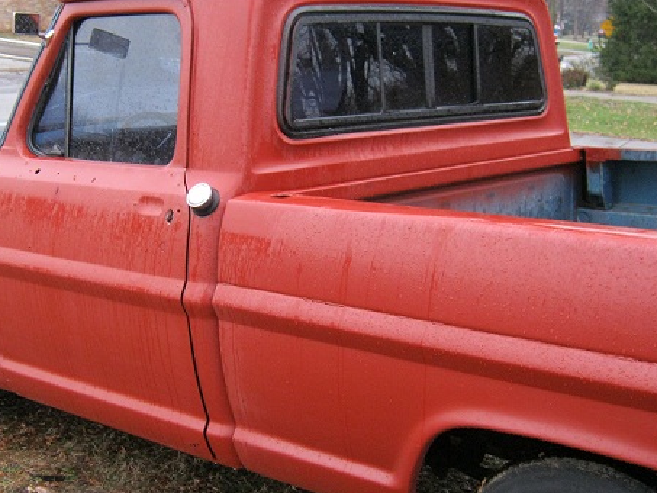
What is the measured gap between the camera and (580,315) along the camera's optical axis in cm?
246

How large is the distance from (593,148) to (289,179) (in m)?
1.98

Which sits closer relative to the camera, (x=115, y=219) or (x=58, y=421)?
(x=115, y=219)

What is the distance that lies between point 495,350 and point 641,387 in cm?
36

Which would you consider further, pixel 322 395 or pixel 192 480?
pixel 192 480

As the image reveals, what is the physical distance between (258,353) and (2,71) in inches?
984

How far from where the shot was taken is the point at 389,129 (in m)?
3.69

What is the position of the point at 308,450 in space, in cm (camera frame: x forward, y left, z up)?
(309, 6, -60)

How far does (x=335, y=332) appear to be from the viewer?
2.86 metres

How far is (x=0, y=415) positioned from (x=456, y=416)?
282cm

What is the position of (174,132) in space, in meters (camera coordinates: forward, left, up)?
(3.35, 0.49, 0.36)

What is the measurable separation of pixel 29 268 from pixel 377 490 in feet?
4.89

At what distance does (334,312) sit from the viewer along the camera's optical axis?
2857 millimetres

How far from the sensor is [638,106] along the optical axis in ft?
87.3

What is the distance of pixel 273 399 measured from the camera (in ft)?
10.1

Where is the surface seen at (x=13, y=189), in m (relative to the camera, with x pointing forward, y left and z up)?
(3.74, 1.13, 0.21)

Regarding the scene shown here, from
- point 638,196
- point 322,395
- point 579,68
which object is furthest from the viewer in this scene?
point 579,68

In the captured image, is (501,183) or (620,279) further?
(501,183)

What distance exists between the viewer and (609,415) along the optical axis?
2.45m

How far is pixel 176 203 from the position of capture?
3.21m

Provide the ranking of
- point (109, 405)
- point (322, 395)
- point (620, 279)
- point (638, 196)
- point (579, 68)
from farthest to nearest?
point (579, 68), point (638, 196), point (109, 405), point (322, 395), point (620, 279)

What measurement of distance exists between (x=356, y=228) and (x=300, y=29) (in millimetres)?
856

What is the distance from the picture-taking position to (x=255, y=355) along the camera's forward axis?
3058mm
